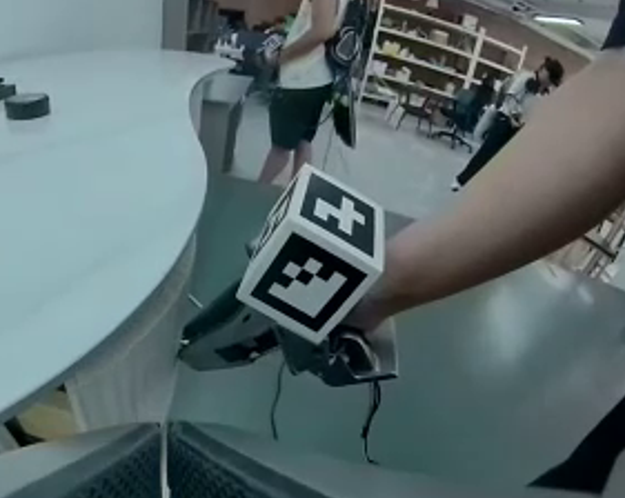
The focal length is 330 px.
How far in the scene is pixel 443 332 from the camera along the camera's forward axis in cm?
147.6

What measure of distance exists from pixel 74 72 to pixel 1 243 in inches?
21.27

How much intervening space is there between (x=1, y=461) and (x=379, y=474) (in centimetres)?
9.3

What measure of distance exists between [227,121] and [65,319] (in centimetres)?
202.6

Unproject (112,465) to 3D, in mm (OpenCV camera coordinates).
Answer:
(-45, 56, 65)

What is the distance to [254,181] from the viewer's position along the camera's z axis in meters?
2.13

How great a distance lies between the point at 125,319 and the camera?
0.11 meters

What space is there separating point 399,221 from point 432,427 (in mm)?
1354

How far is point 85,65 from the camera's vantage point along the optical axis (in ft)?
1.75

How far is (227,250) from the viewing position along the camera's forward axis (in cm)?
146.7

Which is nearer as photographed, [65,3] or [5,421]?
[5,421]

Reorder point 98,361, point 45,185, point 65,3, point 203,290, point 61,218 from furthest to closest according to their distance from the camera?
point 203,290 → point 65,3 → point 45,185 → point 61,218 → point 98,361

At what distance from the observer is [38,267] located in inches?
4.35

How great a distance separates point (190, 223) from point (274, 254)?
0.05 m

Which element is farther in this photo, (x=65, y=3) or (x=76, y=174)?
(x=65, y=3)

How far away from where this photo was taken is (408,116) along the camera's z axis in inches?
216.20

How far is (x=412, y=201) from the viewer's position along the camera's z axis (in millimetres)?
3102

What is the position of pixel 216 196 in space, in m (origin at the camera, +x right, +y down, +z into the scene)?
(-0.519, -0.300, 1.848)

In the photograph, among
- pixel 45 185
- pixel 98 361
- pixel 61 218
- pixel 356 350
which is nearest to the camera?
pixel 98 361

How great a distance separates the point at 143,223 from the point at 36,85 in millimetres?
436

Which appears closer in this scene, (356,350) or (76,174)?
(76,174)

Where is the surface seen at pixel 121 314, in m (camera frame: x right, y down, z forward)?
(-0.068, 0.025, 0.109)

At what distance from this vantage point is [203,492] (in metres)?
0.08
